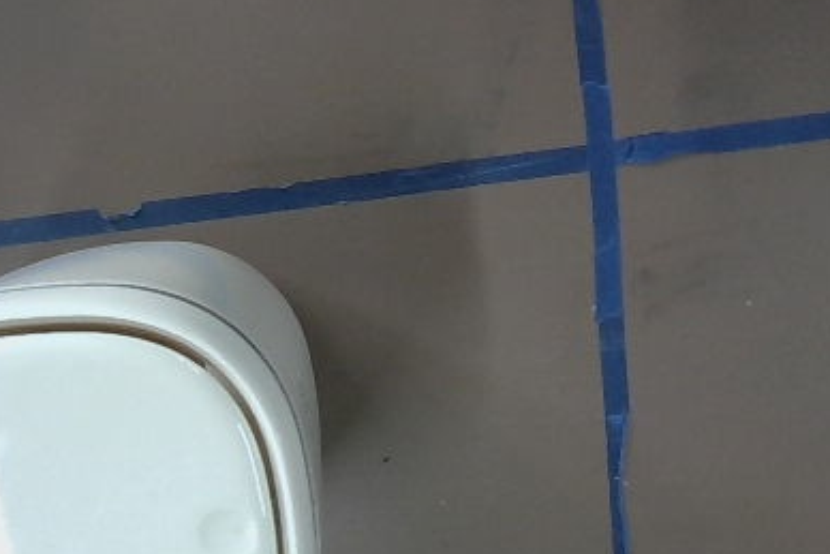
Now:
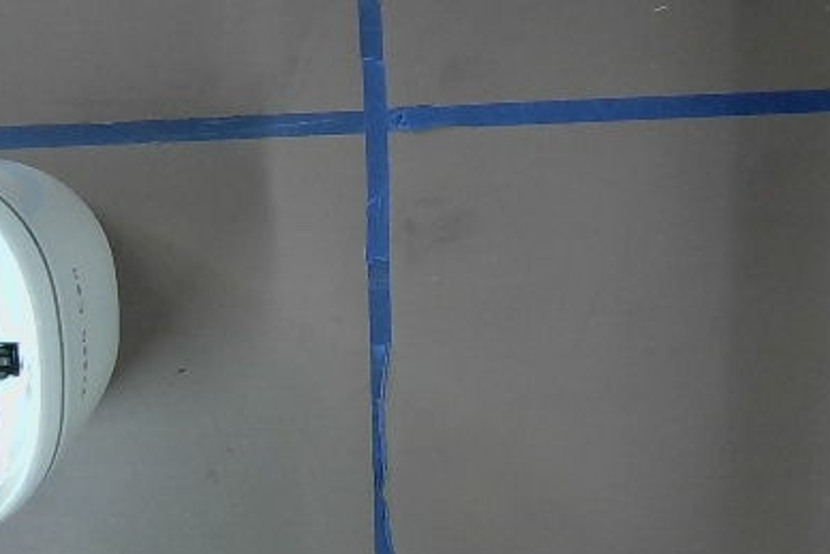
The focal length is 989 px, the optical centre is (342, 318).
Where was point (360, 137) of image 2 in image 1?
[583, 177]
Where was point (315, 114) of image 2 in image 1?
[528, 153]
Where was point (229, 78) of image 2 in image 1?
[425, 120]
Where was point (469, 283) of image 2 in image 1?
[719, 335]
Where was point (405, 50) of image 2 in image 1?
[633, 68]
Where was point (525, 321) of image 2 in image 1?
[787, 374]
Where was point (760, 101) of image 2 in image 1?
out of view
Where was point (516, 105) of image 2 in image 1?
[770, 122]
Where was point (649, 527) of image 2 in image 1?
out of view
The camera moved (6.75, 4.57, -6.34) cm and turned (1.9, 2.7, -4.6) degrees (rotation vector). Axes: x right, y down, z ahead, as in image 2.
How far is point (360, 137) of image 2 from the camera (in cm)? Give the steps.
Same point in image 1: (583, 177)
Lens distortion: small
With the camera's turn undone = (583, 177) rotated by (-1.9, -2.7, 4.6) degrees = (542, 229)
Disparity in x = 542 - 360 = 182 px
Pixels from centre = 542 - 342 = 200 px
Depth = (focal length * move right - pixels from centre * move ahead) / disparity = (989 * 6.75 - 200 * (-6.34)) / 182 = (6675.75 - (-1268)) / 182 = 7943.75 / 182 = 43.6 cm
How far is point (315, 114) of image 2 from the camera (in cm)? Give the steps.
Same point in image 1: (528, 153)
Lens distortion: small
With the camera's turn undone = (528, 153) rotated by (-1.9, -2.7, 4.6) degrees = (491, 201)
Disparity in x = 491 - 315 = 176 px
Pixels from centre = 491 - 342 = 149 px
Depth = (focal length * move right - pixels from centre * move ahead) / disparity = (989 * 6.75 - 149 * (-6.34)) / 176 = (6675.75 - (-944.66)) / 176 = 7620.41 / 176 = 43.3 cm
